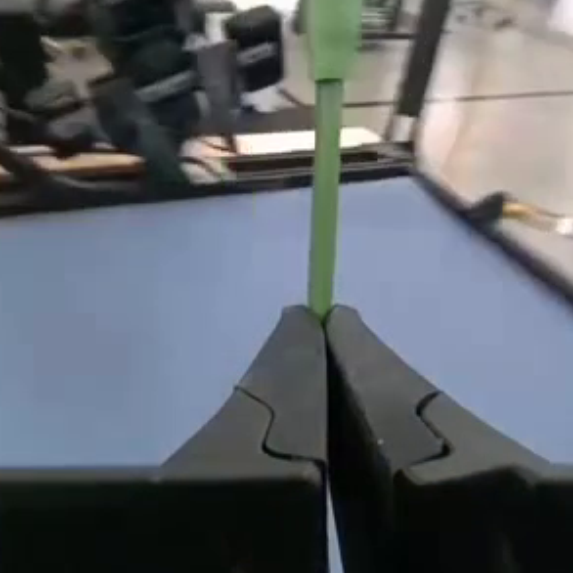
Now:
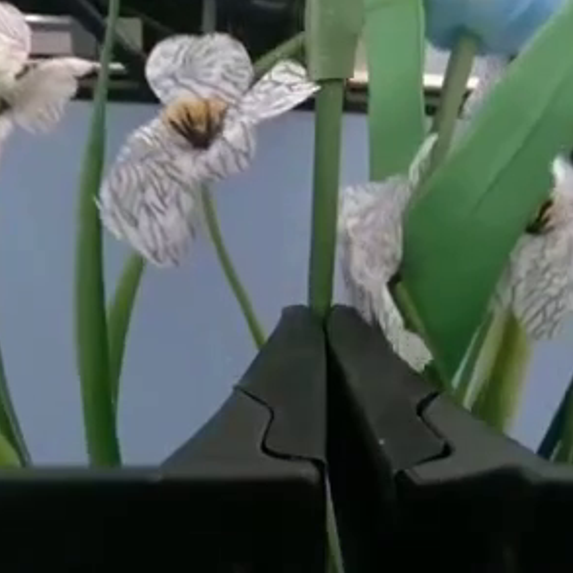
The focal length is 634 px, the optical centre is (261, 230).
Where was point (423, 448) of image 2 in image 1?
on the gripper
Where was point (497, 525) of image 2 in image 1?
on the gripper
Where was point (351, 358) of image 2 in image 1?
on the gripper
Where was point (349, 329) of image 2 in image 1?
on the gripper
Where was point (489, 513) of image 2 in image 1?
on the gripper
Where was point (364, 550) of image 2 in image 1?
on the gripper
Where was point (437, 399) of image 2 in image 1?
on the gripper
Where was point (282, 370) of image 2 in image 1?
on the gripper
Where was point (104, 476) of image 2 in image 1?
on the gripper
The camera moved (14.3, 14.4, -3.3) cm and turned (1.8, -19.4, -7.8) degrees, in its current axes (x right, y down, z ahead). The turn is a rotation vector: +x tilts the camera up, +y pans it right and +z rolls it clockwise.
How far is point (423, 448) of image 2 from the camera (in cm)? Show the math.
Same point in image 1: it moves with the camera, so can't triangulate
Estimated depth ≈ 6.1 cm
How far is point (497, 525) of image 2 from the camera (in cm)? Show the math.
Same point in image 1: it moves with the camera, so can't triangulate
Estimated depth ≈ 4.2 cm
